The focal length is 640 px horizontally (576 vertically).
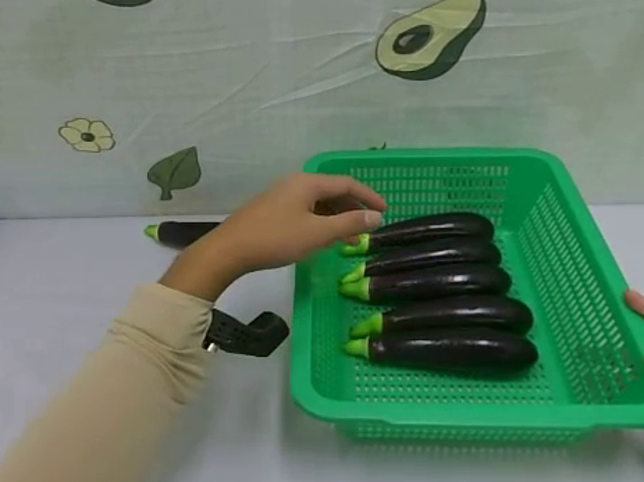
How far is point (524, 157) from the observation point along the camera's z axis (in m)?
0.662

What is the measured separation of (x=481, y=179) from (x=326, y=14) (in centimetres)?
27.8

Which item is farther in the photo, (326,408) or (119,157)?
(119,157)

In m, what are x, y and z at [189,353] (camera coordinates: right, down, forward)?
(-0.087, 0.081, 0.415)

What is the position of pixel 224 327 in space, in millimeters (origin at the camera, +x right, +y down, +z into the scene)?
(-67, 66, 438)

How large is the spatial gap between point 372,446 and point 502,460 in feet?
0.332

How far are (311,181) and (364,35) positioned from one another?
0.598 feet

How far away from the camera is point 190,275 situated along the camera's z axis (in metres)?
0.430

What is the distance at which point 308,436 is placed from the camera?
53.5 centimetres

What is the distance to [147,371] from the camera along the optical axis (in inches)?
15.41

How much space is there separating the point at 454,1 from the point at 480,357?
0.346m

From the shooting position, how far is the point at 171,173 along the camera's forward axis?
0.707m

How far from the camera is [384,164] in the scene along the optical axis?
689 mm

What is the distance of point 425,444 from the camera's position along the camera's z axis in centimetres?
52.0

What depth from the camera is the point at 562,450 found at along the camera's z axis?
0.528m

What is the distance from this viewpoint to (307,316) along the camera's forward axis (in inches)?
20.18

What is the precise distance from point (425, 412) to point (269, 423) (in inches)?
6.28

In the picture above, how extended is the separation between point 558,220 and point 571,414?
0.807 ft

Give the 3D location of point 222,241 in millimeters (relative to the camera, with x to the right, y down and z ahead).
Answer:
(-70, 0, 442)
